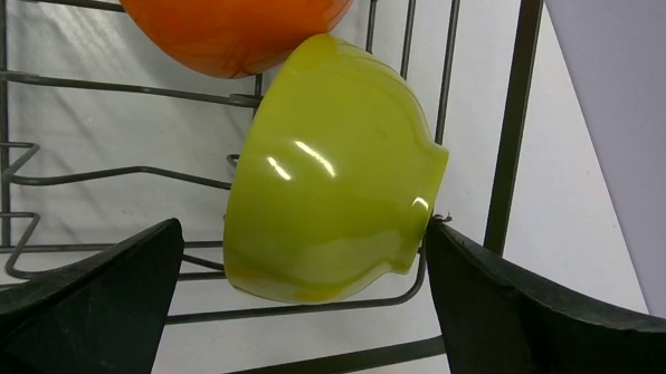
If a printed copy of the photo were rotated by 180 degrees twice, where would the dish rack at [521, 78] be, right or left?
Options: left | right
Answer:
right
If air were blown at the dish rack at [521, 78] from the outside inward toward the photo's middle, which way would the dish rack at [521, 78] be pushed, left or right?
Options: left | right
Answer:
left
